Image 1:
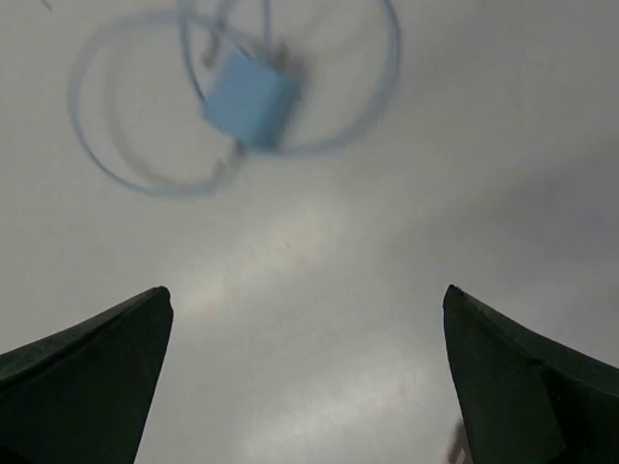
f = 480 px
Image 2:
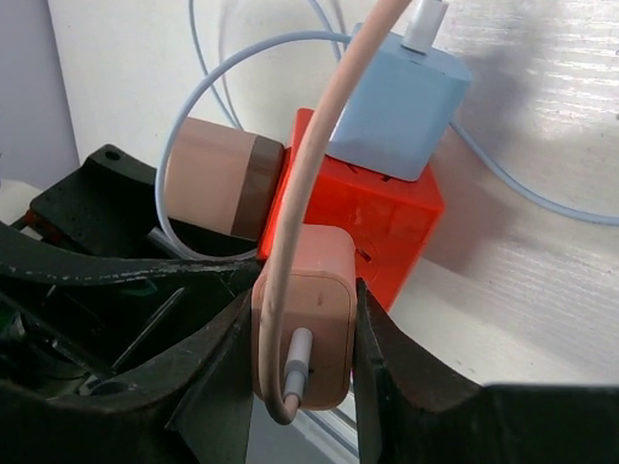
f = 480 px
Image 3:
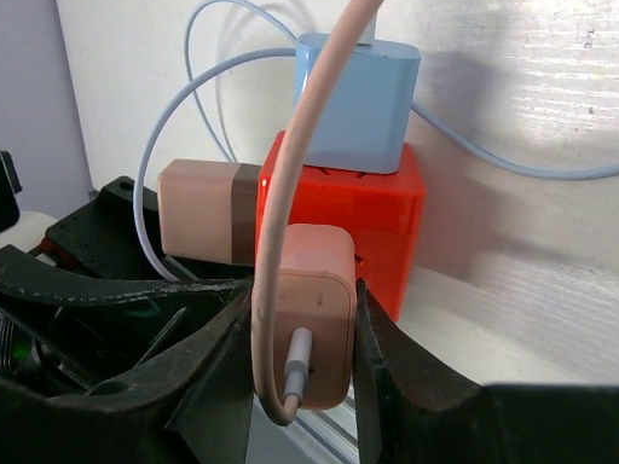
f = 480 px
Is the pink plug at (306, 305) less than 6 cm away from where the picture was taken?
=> No.
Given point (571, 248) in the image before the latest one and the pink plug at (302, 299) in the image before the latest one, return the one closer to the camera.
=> The nearer one is the pink plug at (302, 299) in the image before the latest one.
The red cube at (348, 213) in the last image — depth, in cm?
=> Roughly 16.1 cm.
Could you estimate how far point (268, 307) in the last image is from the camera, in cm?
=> Its depth is about 11.2 cm.
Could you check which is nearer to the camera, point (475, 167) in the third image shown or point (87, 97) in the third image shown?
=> Point (475, 167) in the third image shown, I think.
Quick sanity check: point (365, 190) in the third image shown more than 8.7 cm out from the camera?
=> Yes.
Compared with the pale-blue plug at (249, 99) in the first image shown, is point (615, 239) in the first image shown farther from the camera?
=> No.
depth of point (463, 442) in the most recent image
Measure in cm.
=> It's about 4.3 cm away.
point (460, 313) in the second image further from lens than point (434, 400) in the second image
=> Yes.
